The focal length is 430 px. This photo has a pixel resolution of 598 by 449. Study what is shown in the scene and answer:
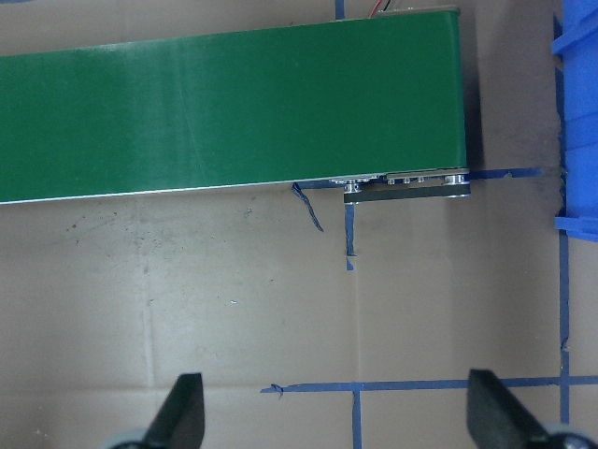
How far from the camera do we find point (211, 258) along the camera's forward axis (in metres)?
0.515

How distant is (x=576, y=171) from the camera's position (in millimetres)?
457

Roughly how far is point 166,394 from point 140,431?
0.059 meters

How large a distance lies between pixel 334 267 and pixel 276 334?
107mm

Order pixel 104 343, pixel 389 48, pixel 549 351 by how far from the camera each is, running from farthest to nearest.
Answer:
pixel 104 343
pixel 549 351
pixel 389 48

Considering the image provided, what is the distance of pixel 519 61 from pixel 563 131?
0.092 m

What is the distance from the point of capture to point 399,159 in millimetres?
420

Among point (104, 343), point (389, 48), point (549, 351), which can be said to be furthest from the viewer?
point (104, 343)

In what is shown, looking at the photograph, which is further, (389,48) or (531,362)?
(531,362)

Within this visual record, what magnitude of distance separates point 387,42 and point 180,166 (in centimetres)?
23.5

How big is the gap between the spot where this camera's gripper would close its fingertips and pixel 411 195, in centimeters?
30.1

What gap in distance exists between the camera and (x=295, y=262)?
0.509 metres

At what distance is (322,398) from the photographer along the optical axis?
0.516 m

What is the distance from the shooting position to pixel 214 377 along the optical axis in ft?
1.718

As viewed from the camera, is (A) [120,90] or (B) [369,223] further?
(B) [369,223]

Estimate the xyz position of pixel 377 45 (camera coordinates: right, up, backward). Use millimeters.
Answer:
(73, 172, -417)

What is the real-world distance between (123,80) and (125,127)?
4.7cm

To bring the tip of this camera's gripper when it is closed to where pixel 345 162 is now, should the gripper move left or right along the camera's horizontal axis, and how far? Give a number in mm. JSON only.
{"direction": "right", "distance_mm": 31}

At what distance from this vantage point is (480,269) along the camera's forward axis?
49.5 cm

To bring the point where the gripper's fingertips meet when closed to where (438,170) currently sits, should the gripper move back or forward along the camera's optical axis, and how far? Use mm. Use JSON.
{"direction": "forward", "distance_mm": 256}

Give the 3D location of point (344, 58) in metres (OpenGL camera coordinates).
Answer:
(0.042, 0.160, -0.420)

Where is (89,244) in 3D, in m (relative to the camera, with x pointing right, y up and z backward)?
(-0.255, -0.024, -0.523)

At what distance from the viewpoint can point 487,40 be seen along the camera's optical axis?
47.9cm

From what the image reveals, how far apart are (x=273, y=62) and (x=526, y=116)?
0.936 feet

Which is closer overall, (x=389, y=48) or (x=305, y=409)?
(x=389, y=48)

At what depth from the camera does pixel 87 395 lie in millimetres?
536

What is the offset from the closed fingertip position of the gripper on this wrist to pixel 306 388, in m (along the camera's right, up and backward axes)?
(-0.005, -0.137, -0.357)
